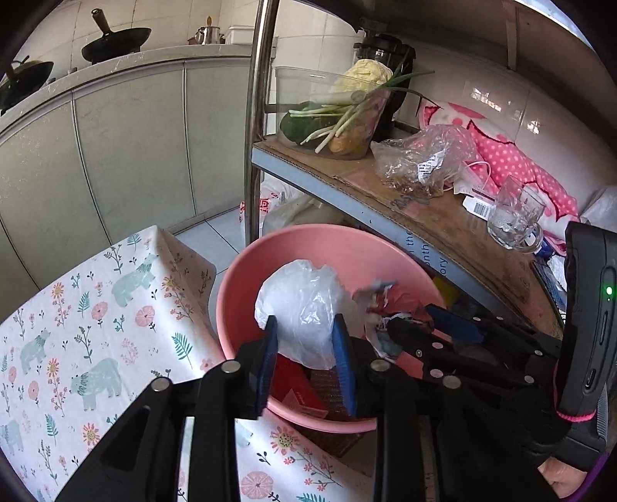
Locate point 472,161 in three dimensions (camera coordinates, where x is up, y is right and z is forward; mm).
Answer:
(194, 322, 348)

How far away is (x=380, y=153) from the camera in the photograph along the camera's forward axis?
324mm

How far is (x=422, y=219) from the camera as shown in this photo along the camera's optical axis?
0.281 meters

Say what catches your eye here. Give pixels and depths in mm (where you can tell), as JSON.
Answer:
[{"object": "round pink plastic basin", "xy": [247, 278], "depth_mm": 231}, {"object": "clear plastic bag", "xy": [424, 158]}, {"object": "red carton", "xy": [297, 390], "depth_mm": 249}, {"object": "glass mug", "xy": [515, 216]}, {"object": "crumpled white plastic bag", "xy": [303, 309], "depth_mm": 121}, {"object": "cardboard-lined metal shelf", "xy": [444, 216], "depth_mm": 293}]

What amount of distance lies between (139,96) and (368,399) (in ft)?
2.909

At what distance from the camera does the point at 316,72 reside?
0.946 feet

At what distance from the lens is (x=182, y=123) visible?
657 mm

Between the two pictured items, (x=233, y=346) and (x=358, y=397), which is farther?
(x=233, y=346)

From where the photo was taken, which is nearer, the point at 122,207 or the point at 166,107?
the point at 166,107

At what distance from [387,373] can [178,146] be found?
3.037ft

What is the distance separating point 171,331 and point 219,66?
0.893 m

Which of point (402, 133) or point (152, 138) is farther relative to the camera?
point (152, 138)

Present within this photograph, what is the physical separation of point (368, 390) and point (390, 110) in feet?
1.769

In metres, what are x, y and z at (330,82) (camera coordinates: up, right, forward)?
(0.282, 0.038, 0.296)

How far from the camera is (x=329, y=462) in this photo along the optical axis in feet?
0.381

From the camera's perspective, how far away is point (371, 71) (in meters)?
0.301

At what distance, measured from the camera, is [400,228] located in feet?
0.980

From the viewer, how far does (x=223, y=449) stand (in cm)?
4.1
